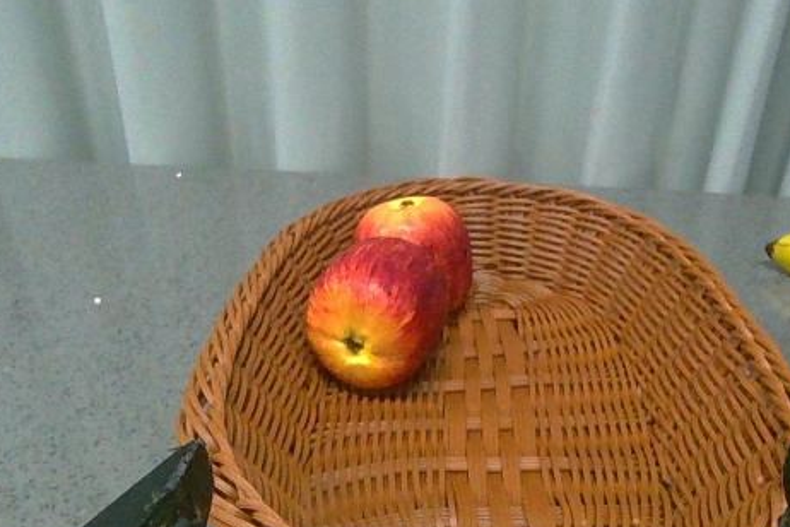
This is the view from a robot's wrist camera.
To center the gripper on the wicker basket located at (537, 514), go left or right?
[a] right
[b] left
a
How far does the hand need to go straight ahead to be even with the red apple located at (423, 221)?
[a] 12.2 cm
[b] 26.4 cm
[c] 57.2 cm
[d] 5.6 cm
b
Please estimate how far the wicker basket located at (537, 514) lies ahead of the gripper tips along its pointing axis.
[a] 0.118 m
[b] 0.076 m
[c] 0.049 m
a
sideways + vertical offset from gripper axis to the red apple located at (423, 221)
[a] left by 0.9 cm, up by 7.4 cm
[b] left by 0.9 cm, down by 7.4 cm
b
